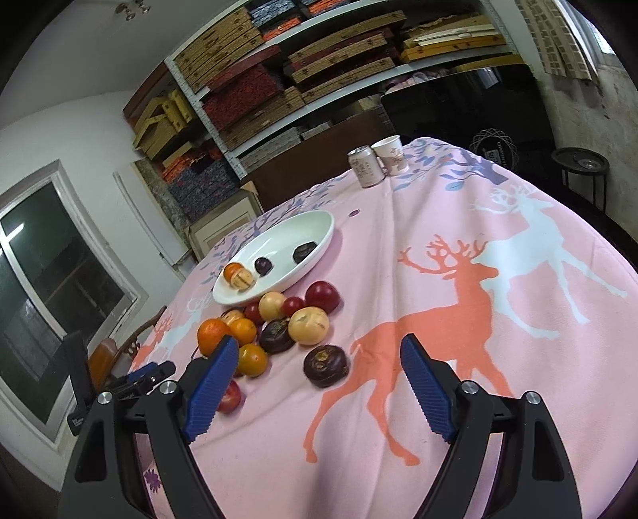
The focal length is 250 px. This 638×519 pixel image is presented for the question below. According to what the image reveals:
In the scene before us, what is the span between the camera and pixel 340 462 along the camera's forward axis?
0.447 ft

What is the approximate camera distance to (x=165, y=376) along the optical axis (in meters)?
0.233

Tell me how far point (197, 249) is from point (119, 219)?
632 millimetres

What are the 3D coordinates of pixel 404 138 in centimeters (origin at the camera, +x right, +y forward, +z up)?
(41.0, 102.8, 65.7)

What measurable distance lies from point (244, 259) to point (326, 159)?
947mm

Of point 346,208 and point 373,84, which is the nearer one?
point 346,208

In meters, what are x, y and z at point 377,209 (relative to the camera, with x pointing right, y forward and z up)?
(0.104, 0.430, 0.115)

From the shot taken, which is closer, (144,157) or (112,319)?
(112,319)

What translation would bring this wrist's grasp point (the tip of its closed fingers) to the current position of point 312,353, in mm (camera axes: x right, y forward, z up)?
(-9, 86, -38)

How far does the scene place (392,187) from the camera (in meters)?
0.474

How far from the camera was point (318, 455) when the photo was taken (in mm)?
148

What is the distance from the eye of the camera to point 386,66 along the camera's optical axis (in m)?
0.898

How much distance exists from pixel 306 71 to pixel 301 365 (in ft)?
4.432

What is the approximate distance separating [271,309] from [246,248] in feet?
0.875

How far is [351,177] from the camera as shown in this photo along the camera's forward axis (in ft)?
2.211

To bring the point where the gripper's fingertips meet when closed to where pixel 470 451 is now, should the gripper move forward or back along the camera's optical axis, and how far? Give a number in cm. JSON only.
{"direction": "back", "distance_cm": 8.7}

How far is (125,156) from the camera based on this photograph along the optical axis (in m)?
1.193

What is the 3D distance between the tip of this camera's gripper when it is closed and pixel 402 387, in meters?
0.087

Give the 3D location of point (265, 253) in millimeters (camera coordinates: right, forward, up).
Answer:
(-118, 513, 40)

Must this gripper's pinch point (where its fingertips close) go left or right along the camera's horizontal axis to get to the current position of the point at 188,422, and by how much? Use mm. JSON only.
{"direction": "left", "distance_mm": 43}

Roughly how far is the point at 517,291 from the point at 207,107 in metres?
1.523

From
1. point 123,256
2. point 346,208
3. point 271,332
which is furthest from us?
point 123,256

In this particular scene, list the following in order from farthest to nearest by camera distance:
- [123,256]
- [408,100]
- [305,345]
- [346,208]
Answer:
[123,256] → [408,100] → [346,208] → [305,345]

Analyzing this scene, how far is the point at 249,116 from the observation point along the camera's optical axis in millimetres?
1131

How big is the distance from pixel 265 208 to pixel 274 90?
70.0 centimetres

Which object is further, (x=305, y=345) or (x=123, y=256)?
(x=123, y=256)

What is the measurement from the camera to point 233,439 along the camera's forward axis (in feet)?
0.621
